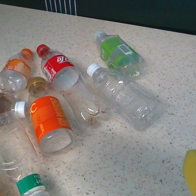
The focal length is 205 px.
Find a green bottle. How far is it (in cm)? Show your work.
Pixel: (119, 53)
Endpoints: (107, 65), (127, 43)
Span in the image = sqrt((127 - 107)^2 + (65 - 43)^2) = 30 px
Actual span: about 6.4 cm
Depth = focal length * actual span / span in the image = 205 * 6.4 / 30 = 43.7 cm
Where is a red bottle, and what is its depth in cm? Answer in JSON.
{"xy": [62, 69], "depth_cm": 39.6}
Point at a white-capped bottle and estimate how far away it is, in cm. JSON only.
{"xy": [127, 95], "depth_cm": 34.0}
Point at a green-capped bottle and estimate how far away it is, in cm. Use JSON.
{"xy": [16, 153], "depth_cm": 29.2}
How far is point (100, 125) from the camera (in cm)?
37.3
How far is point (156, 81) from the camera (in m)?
0.438
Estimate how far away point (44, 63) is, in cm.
42.9
